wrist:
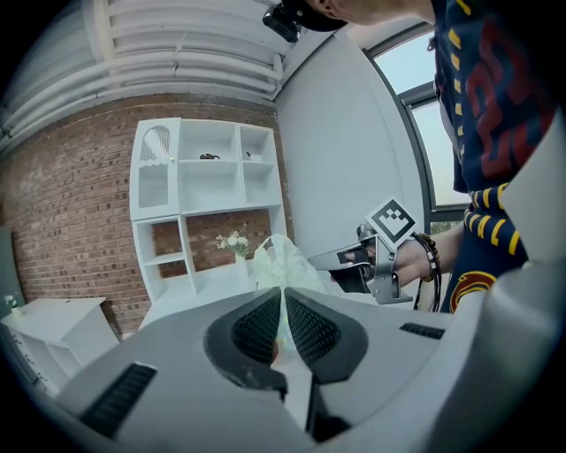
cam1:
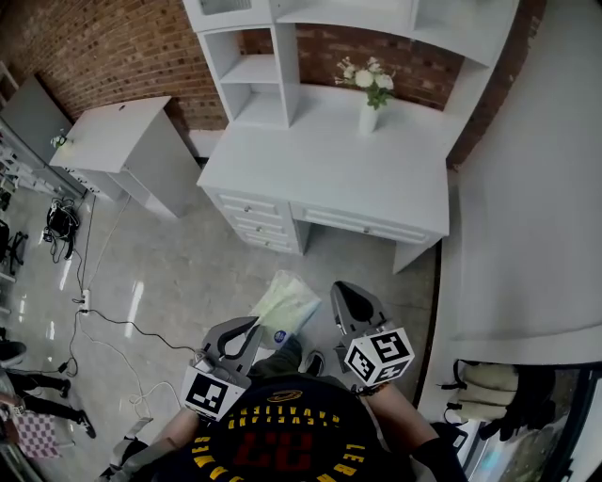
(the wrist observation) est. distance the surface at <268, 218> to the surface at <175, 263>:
90.7 centimeters
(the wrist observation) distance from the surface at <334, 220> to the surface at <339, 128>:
76.7 centimeters
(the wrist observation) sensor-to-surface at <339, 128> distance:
89.7 centimeters
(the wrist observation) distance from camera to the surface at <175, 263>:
86.0 centimeters
